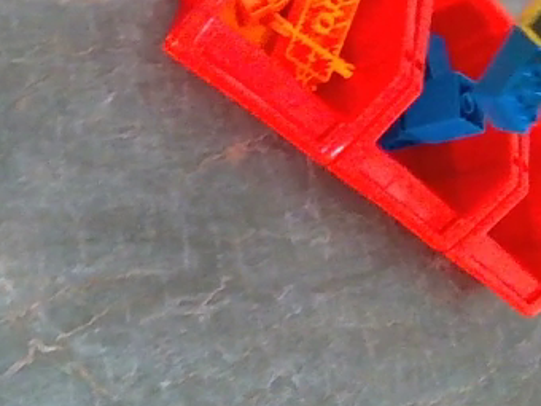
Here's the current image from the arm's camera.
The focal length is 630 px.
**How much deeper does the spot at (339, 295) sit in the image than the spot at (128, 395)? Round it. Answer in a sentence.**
Taking the spot at (128, 395) as the reference, the spot at (339, 295) is farther away by 11 centimeters.

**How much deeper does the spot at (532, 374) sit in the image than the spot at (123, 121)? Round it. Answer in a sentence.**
Taking the spot at (123, 121) as the reference, the spot at (532, 374) is farther away by 24 centimeters.

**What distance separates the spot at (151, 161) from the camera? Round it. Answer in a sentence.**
By my estimate, the spot at (151, 161) is 31 centimeters from the camera.

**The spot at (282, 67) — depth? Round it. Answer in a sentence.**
The z-distance from the camera to the spot at (282, 67) is 33 centimeters.

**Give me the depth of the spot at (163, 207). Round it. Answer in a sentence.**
From the viewpoint of this photo, the spot at (163, 207) is 31 centimeters away.

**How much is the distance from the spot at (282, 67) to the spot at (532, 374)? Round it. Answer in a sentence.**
The estimated distance from the spot at (532, 374) to the spot at (282, 67) is 37 centimeters.

